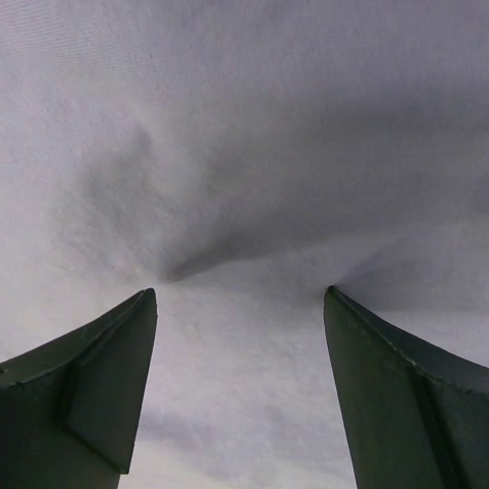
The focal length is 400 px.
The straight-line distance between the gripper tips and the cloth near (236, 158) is 2.1 in.
